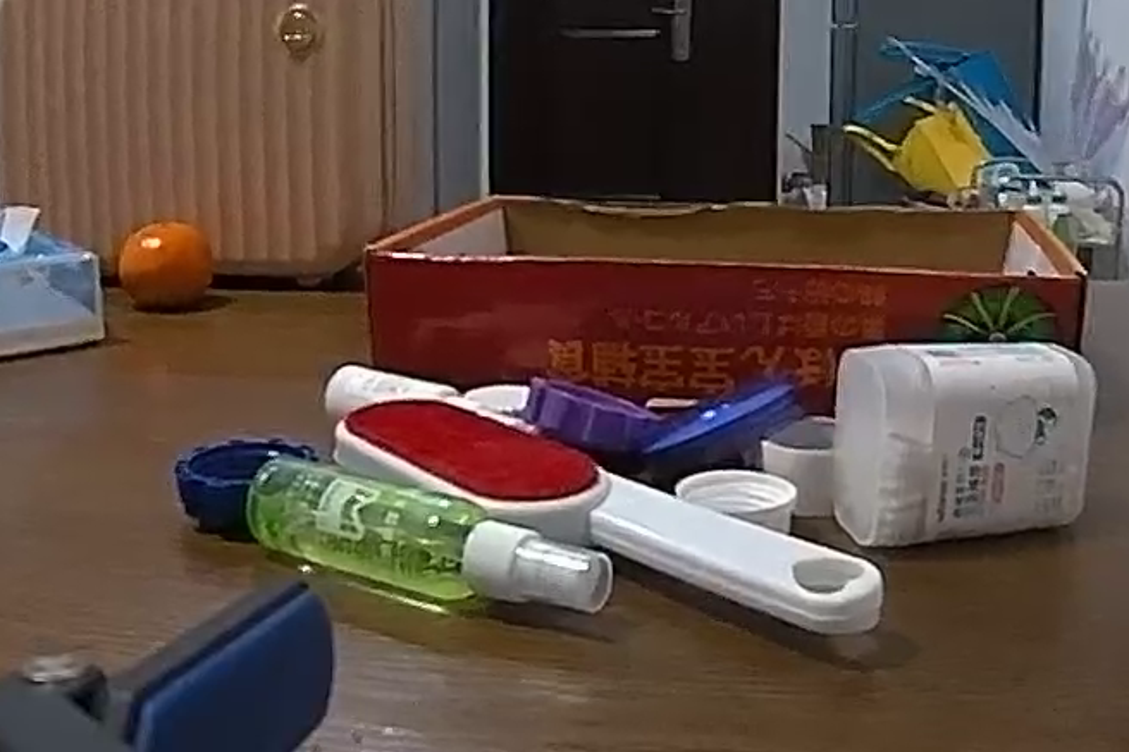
Does moving the green spray bottle at 407,530 leftward, as the camera sees it, eat into the gap between it and the red-and-white lint brush at 579,487?
no
If I stand where the camera is, which way do I move my hand to go from the red-and-white lint brush at 579,487 to the white jar at 966,444, right or left?
right
In the picture, is moving to the blue cap at 224,479 from the centre a move away from or towards the right edge?
away from
When the green spray bottle at 407,530 is pulled away from the white jar at 966,444, which side of the green spray bottle at 407,530 goes first, left or right?
left
